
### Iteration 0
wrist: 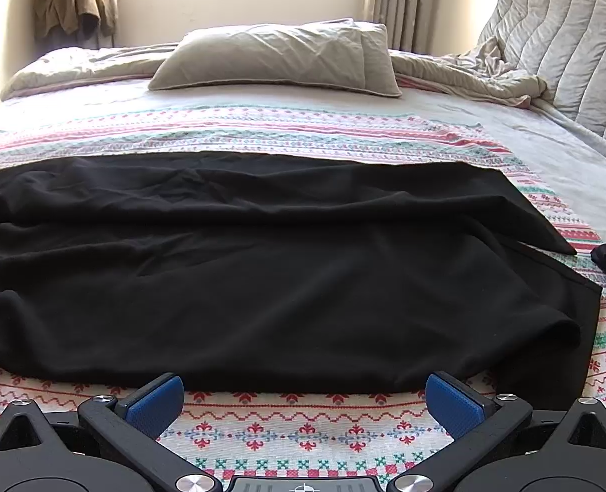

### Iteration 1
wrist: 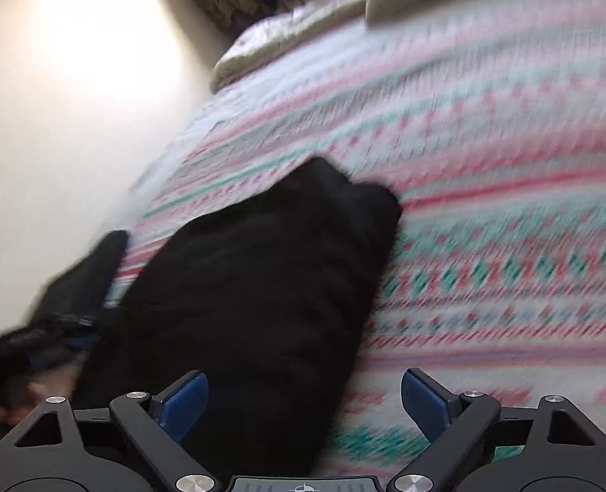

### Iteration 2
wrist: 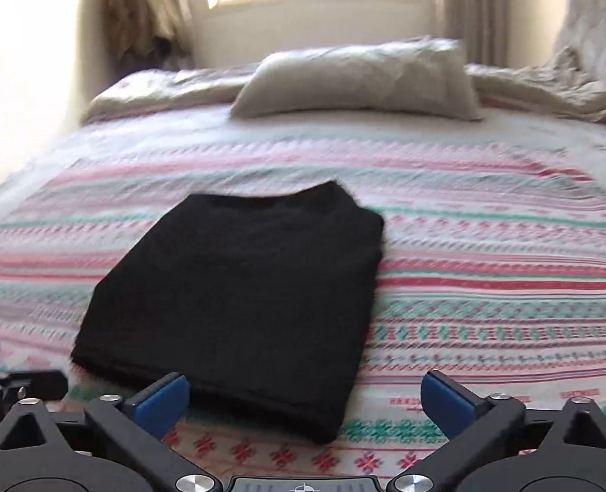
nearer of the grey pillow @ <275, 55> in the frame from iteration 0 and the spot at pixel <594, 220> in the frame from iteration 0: the spot at pixel <594, 220> in the frame from iteration 0
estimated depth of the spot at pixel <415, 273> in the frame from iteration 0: 30.0 cm
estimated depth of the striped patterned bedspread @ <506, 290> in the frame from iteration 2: 31.0 cm
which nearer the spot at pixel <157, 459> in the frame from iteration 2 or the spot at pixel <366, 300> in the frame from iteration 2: the spot at pixel <157, 459> in the frame from iteration 2
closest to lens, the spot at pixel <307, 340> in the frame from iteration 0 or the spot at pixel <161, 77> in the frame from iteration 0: the spot at pixel <307, 340> in the frame from iteration 0
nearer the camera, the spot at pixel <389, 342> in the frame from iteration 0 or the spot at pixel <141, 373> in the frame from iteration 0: the spot at pixel <141, 373> in the frame from iteration 0
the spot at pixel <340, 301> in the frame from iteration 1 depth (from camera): 19.2 cm
